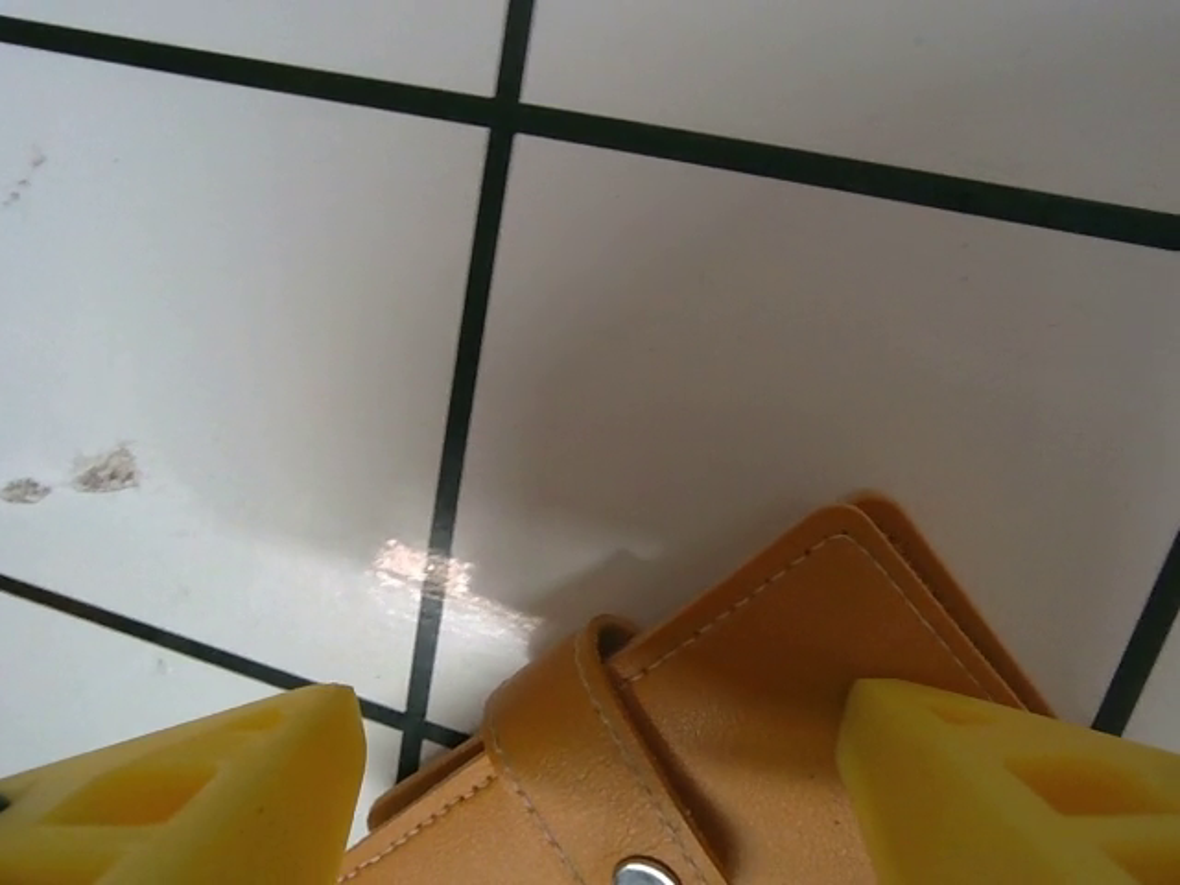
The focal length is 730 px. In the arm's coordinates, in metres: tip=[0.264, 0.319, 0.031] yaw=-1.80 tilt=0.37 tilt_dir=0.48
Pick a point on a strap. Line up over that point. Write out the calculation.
Strap: at (566, 751)
Going straight down, the gripper lands at: (605, 719)
Offset right in the picture ≈ -0.004 m
Offset up in the picture ≈ -0.004 m
Picture right, in the arm's axes = (cos(yaw), sin(yaw)) = (cos(-1.80), sin(-1.80)) = (-0.227, -0.974)
Picture up, in the arm's axes = (-sin(yaw), cos(yaw)) = (0.974, -0.227)
Move = offset right × picture right + offset up × picture up = -0.004 × (-0.227, -0.974) + (-0.004) × (0.974, -0.227) = (-0.003, 0.005) m
Goal = tip + move = (0.264, 0.319) + (-0.003, 0.005) = (0.261, 0.324) m
Distance to move = √((-0.003)² + 0.005²) = 0.006 m
Lined up before moving (within 0.02 m)? 0.006 < 0.02, so yes
